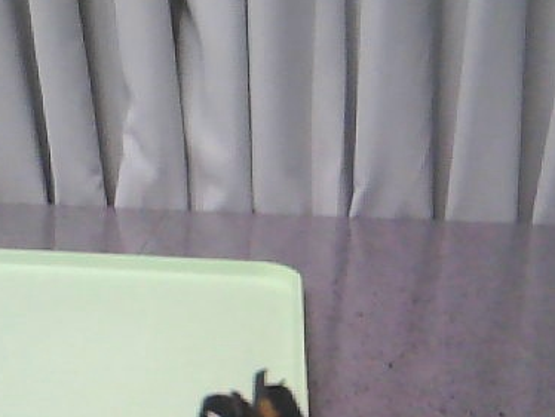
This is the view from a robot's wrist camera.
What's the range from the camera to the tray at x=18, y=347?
41.0 centimeters

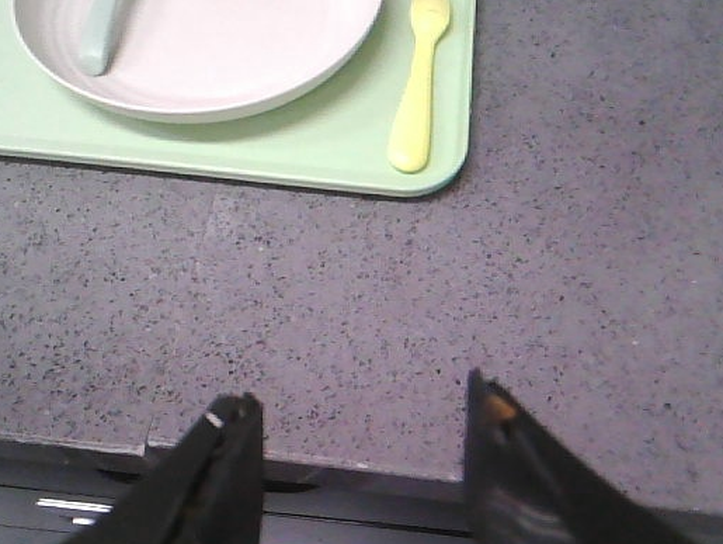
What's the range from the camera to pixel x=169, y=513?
7.8 centimeters

